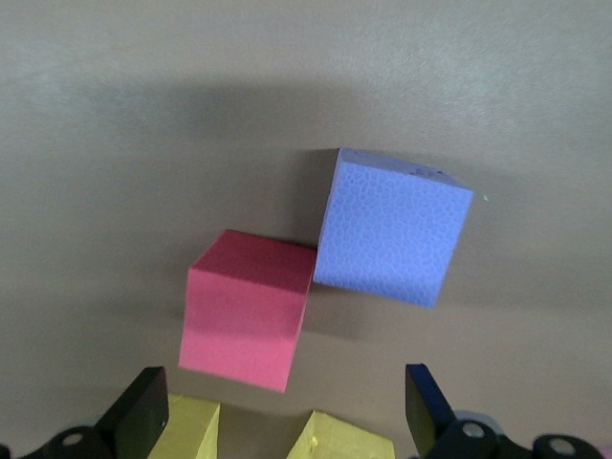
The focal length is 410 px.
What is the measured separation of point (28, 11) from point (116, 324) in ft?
0.655

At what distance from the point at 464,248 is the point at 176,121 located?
18.7 cm

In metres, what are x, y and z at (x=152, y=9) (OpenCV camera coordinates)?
(-0.084, -0.120, 0.220)

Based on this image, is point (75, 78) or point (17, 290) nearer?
point (75, 78)

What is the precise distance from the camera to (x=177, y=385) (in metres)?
0.298

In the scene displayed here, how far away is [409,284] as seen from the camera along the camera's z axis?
0.616ft

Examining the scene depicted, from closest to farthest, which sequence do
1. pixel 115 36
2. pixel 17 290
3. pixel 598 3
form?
1. pixel 598 3
2. pixel 115 36
3. pixel 17 290

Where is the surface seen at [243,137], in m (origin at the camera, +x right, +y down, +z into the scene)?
(-0.036, -0.054, 0.236)

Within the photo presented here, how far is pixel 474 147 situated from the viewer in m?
0.223

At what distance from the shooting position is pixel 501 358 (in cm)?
26.2

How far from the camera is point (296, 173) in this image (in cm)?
24.0

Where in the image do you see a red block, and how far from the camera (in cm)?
(246, 310), 20.3 cm

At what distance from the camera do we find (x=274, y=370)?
21.1cm

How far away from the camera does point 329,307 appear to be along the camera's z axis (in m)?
0.265

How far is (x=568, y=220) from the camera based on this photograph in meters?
0.230

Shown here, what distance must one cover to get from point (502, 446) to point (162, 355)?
0.246 m

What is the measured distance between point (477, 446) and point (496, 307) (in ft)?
0.566

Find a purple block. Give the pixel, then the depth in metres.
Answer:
(392,227), 0.181 metres

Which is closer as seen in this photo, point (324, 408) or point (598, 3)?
point (598, 3)
